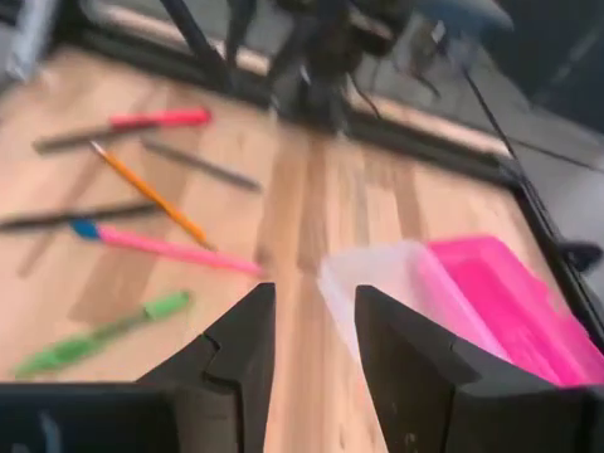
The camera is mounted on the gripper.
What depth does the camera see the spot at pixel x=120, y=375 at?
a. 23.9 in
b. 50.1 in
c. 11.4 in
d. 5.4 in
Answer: c
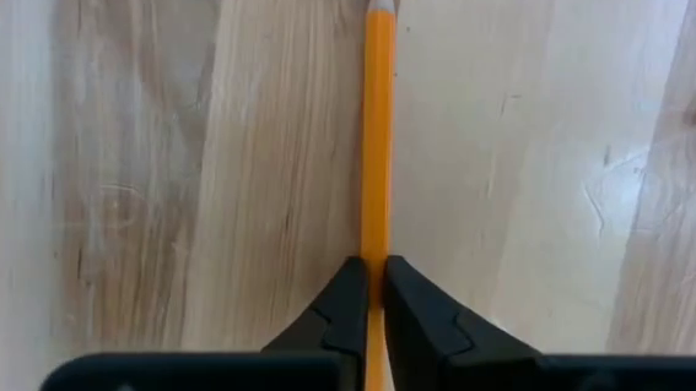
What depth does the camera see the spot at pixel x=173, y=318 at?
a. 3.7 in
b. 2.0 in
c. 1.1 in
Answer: a
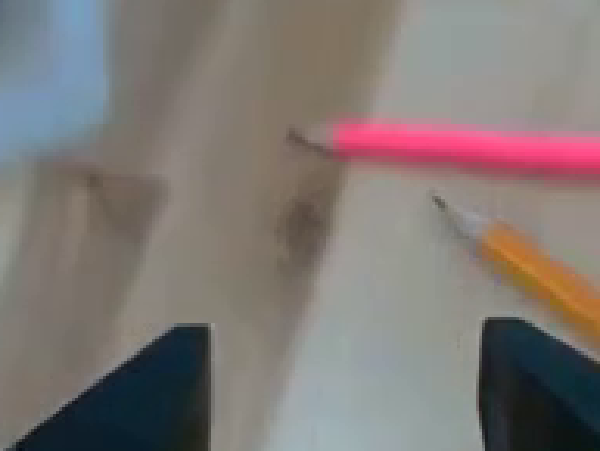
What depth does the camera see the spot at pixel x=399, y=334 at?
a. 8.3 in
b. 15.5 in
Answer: a
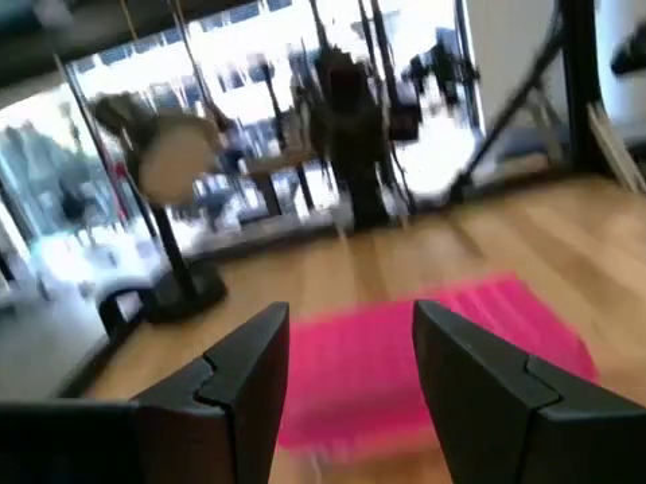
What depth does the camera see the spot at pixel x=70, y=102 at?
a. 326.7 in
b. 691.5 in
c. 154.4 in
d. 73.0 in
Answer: c
